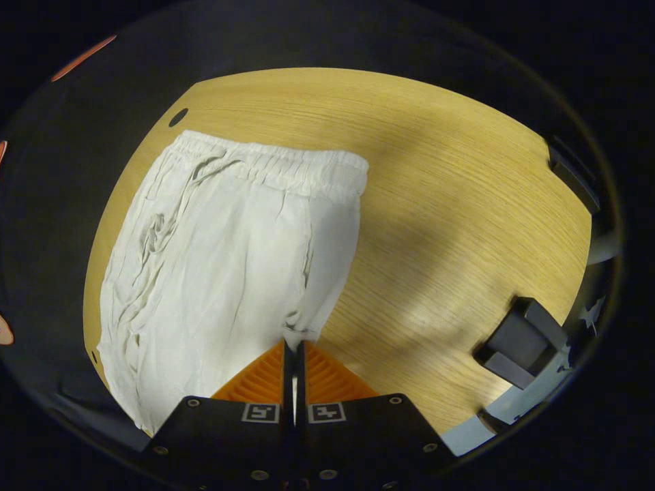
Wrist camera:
1. Camera distance of the surface at (243, 396) in cm? Format: JSON
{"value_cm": 6.9}
2. Which one is deeper in the image, the surface at (123, 172) or the surface at (356, 257)? Format: JSON
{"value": "surface at (123, 172)"}
3. How far into the scene is the surface at (458, 293), counting from the camera in cm? Format: JSON
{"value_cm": 12.3}
4. What's the camera depth reading for the surface at (187, 372) in cm? Format: JSON
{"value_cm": 15.4}
5. Tell me the distance from the viewpoint to the surface at (431, 326). Report lengths in cm. Format: JSON
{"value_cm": 12.3}
